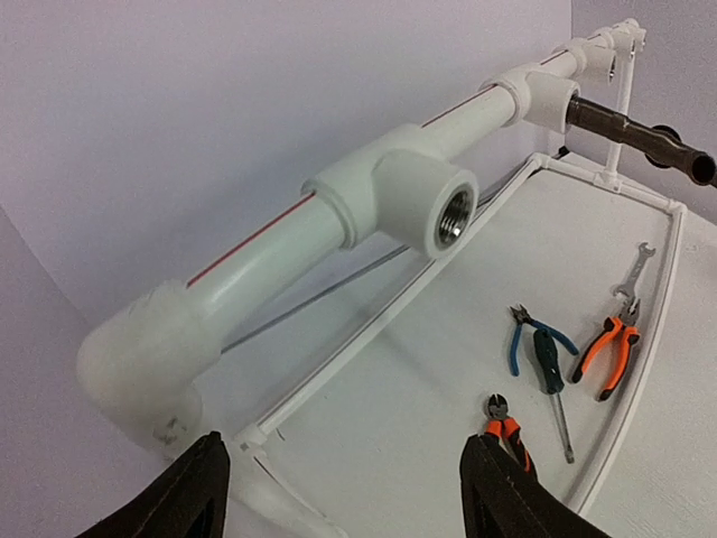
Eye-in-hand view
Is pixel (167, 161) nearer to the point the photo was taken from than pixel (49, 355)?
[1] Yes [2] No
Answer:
[2] No
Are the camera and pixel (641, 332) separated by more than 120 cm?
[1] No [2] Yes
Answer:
[1] No
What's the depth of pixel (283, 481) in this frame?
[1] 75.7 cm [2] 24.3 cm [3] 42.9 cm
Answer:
[3] 42.9 cm
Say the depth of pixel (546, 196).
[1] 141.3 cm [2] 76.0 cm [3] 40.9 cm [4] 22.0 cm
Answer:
[2] 76.0 cm
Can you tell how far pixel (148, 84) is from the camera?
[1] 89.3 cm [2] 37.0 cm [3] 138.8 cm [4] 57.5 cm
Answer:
[2] 37.0 cm
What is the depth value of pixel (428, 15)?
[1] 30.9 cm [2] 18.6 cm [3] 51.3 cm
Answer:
[3] 51.3 cm
